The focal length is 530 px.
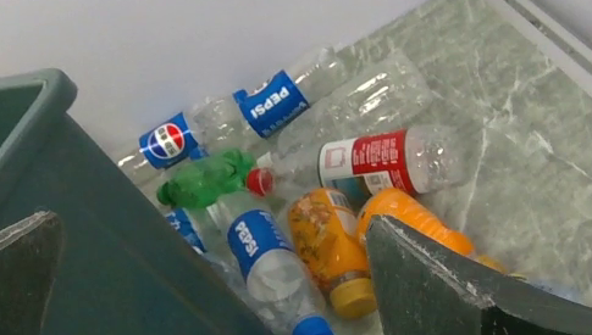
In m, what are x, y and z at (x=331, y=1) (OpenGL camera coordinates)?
(0.045, 0.221, -0.711)

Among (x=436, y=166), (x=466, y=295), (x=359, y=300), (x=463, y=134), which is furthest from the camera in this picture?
(x=463, y=134)

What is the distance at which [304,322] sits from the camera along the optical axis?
0.423 metres

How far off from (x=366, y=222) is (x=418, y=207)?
0.145ft

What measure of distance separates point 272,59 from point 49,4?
30.6 centimetres

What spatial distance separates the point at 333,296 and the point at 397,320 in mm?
351

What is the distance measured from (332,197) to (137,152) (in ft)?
1.189

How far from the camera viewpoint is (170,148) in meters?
0.734

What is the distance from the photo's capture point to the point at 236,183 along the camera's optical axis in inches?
23.78

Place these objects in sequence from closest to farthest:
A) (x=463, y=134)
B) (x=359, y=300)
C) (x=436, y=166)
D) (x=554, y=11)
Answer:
(x=359, y=300)
(x=436, y=166)
(x=463, y=134)
(x=554, y=11)

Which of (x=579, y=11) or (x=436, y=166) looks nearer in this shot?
(x=436, y=166)

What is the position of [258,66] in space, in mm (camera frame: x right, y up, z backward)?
(-56, 145, -754)

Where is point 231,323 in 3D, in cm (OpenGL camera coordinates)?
(-4.8, -11.4, -38.5)

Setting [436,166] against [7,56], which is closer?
[436,166]

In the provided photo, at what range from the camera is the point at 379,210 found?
465 millimetres

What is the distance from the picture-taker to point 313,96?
2.230 ft

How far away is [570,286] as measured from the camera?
0.425 meters

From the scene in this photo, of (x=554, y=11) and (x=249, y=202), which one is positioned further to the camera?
(x=554, y=11)

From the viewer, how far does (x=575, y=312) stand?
8.4cm

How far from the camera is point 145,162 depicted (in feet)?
2.470

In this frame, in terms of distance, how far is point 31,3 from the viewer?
63.1cm

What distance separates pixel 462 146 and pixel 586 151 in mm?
107
